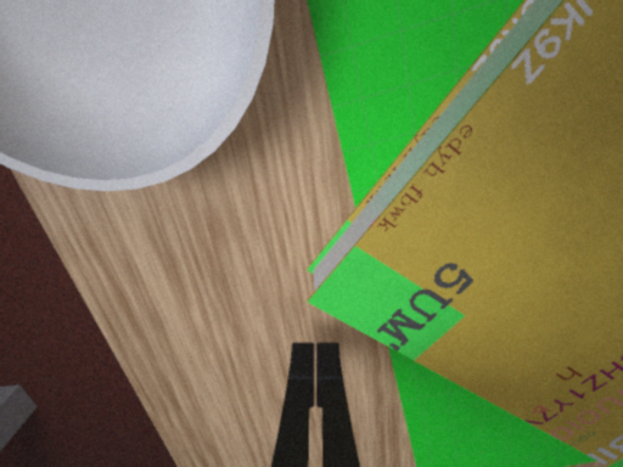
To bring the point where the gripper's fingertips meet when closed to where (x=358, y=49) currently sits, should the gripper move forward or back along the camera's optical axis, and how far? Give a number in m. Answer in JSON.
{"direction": "back", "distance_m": 0.036}

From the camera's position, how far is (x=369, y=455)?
173mm

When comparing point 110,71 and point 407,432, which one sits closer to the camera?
point 110,71

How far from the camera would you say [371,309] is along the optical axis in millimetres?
101

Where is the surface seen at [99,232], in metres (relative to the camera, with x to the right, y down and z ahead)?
(-0.075, 0.000, 0.111)

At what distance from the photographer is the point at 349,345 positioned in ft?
0.450

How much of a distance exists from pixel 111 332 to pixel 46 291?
1457mm

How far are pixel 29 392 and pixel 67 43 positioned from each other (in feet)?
6.653

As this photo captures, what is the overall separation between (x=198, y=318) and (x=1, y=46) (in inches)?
3.99

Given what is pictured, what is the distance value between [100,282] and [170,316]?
0.095 ft

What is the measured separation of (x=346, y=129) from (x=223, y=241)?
0.057 metres

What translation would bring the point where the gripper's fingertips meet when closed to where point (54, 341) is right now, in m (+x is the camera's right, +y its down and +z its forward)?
(-1.092, 0.408, 1.215)

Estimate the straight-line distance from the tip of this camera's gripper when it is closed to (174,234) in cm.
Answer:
7.0

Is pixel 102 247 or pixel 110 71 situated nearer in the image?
pixel 110 71

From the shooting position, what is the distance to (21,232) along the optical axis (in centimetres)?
111.5

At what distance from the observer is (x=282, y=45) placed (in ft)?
0.286

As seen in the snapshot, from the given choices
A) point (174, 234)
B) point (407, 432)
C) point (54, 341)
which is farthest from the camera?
point (54, 341)

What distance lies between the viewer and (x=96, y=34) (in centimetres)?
8.2

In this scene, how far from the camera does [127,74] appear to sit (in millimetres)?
86

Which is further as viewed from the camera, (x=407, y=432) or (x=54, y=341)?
(x=54, y=341)

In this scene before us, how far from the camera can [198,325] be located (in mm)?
130

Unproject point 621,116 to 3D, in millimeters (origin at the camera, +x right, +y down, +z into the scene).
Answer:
(75, -29, 77)

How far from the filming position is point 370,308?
0.332ft

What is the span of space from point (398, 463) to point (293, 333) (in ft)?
0.370

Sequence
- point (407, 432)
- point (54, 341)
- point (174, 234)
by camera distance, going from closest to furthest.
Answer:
point (174, 234) → point (407, 432) → point (54, 341)

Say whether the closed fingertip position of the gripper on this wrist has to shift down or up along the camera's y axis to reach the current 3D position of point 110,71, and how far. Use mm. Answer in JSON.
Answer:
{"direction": "up", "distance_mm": 92}

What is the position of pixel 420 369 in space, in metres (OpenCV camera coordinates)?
(0.049, 0.061, 0.142)
